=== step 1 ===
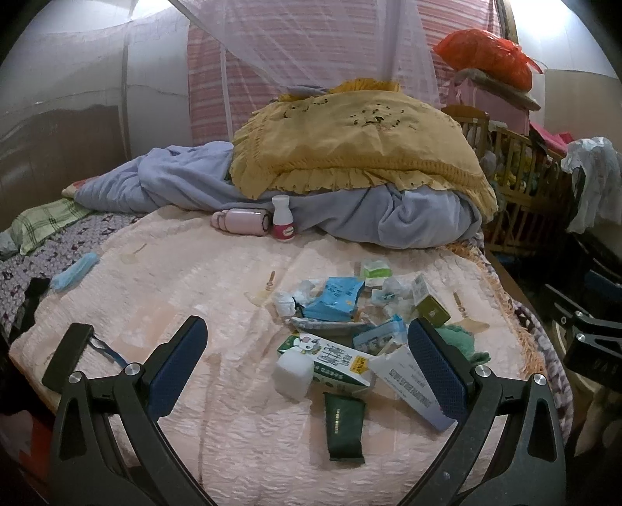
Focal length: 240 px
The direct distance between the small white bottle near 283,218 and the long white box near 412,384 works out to 448 mm.
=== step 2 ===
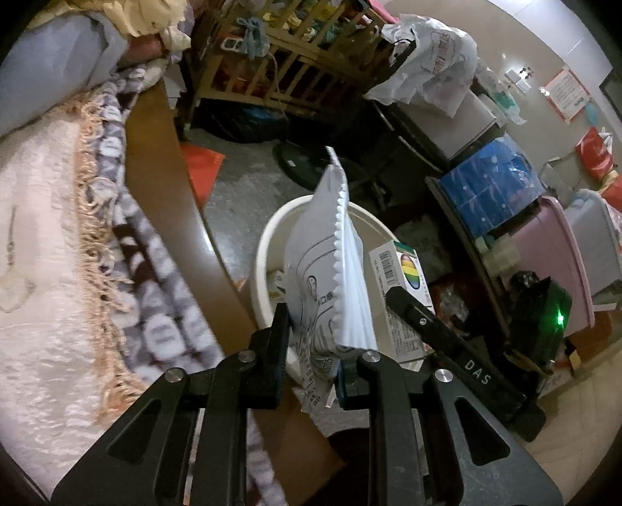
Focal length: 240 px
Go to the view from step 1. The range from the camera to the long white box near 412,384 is 209 mm.
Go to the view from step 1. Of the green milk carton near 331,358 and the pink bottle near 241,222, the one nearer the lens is the green milk carton.
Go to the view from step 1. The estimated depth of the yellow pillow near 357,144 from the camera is 475 mm.
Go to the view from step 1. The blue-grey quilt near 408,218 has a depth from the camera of 437 mm.
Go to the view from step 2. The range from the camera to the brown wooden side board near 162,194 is 192 mm.
